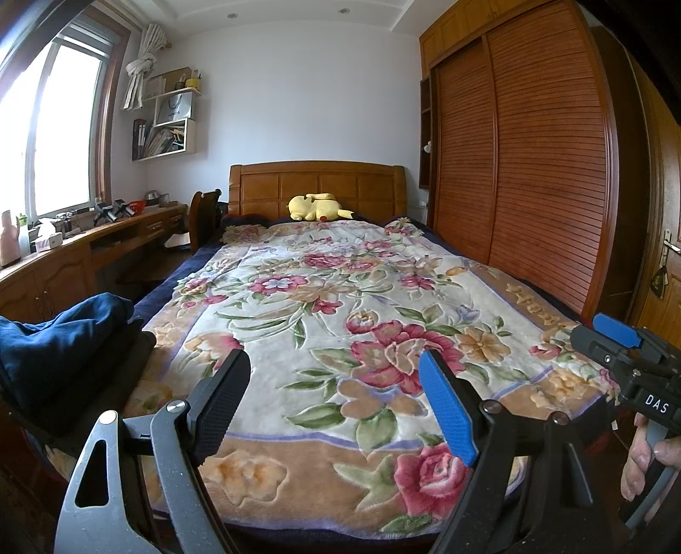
1. For this image, determine the depth of the yellow plush toy at column 315, row 208. In m, please.
1.802
2. The floral blanket at column 324, row 306 — depth in m?
0.750
3. What depth would a depth sensor at the camera report for the slatted wooden wardrobe at column 531, row 171 in m?
0.779
4. How far back is point column 418, row 116 relative to point column 522, row 292, as seen by the camera in m?
1.122
5. If I'm looking through this camera, how far away is point column 318, row 314 in m?
0.706
6. Could you work out the distance between the yellow plush toy at column 315, row 208 and the slatted wooden wardrobe at column 531, row 171 in m?
1.398
7. Estimate the true distance between point column 292, row 482 and the floral blanket at column 324, row 306. In m, please.
0.531
8. Compute the depth of point column 273, row 482 in camera coordinates. In m, please.
0.248
